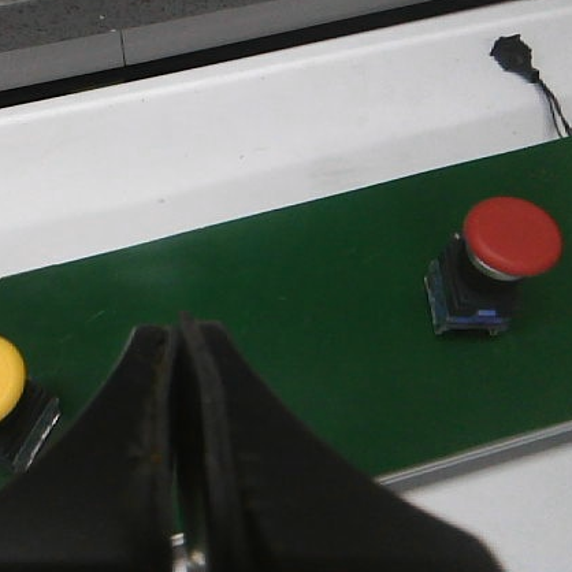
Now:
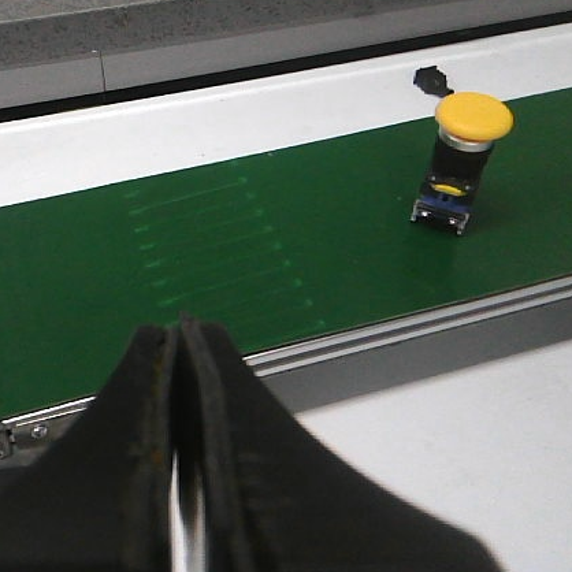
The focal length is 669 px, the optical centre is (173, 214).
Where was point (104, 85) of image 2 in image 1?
[125, 60]
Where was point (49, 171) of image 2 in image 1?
[66, 178]
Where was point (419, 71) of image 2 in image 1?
[498, 42]
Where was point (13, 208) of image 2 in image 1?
[26, 277]
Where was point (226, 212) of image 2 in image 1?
[277, 288]
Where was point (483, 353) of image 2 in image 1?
[563, 444]
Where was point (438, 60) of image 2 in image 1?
[524, 21]
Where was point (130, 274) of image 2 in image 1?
hidden
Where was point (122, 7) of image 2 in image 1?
out of view
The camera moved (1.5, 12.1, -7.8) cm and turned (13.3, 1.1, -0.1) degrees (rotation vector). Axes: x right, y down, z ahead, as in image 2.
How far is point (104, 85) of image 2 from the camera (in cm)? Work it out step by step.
Match in image 1: (125, 60)
Lens distortion: small
Corrected for the turn = (125, 60) rotated by (-13.3, -1.1, 0.1) degrees = (114, 218)
Disparity in y = 218 - 85 = 133 px
Pixels from centre = 218 - 214 = 4 px
Depth = (focal length * move down - pixels from centre * move ahead) / disparity = (669 * 12.1 - 4 * (-7.8)) / 133 = (8094.9 - (-31.2)) / 133 = 8126.1 / 133 = 61.1 cm
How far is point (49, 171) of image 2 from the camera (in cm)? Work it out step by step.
Match in image 1: (66, 178)
Lens distortion: small
Corrected for the turn = (66, 178) rotated by (-13.3, -1.1, 0.1) degrees = (51, 335)
Disparity in y = 335 - 171 = 164 px
Pixels from centre = 335 - 214 = 121 px
Depth = (focal length * move down - pixels from centre * move ahead) / disparity = (669 * 12.1 - 121 * (-7.8)) / 164 = (8094.9 - (-943.8)) / 164 = 9038.7 / 164 = 55.1 cm
